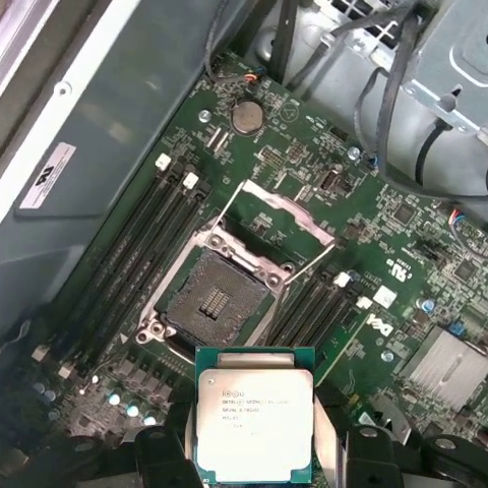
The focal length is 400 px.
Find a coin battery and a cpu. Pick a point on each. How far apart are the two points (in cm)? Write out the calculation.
Coin battery: pixel (247, 115), depth ≈ 26.0 cm
Cpu: pixel (253, 421), depth ≈ 14.4 cm
Gap across the image ≈ 14.9 cm
Depth gap = 26.0 − 14.4 = 11.6 cm
Distance = √(gap across the image² + depth gap²) = √(14.9² + 11.6²) = 18.9 cm
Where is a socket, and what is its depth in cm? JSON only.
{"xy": [211, 301], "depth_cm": 27.4}
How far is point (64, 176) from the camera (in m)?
0.172
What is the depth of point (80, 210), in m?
0.220
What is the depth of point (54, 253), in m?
0.232
